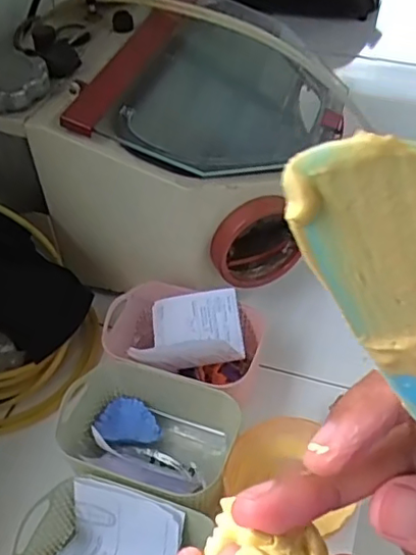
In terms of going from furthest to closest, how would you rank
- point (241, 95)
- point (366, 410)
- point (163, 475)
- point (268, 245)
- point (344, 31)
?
point (344, 31) → point (241, 95) → point (268, 245) → point (163, 475) → point (366, 410)

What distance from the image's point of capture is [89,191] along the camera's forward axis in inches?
26.84

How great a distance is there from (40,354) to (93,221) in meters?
0.16

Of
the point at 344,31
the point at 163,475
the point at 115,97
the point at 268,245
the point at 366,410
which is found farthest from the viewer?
the point at 344,31

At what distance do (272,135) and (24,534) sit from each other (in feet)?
2.18

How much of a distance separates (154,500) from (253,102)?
0.59 m

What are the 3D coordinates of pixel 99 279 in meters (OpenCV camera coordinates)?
(-0.138, 0.004, 0.778)

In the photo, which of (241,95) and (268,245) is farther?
(241,95)

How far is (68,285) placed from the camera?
0.71 meters

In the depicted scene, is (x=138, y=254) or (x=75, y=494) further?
(x=138, y=254)

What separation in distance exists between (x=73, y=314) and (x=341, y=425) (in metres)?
0.60

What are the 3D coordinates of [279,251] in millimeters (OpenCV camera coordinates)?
(91, -31, 766)

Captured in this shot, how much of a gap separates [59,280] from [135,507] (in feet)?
0.95

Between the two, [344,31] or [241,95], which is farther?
[344,31]

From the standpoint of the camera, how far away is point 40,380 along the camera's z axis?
687mm

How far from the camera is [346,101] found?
780 millimetres

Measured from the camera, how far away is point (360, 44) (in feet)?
4.40

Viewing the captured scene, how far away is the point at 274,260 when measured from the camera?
30.13 inches

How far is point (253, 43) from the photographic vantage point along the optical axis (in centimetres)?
77.5

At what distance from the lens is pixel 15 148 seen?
0.68 m

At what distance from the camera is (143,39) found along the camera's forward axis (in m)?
0.77

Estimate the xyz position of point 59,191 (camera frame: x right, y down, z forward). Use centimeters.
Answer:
(-16.7, -9.5, 69.6)

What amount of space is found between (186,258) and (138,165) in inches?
5.13
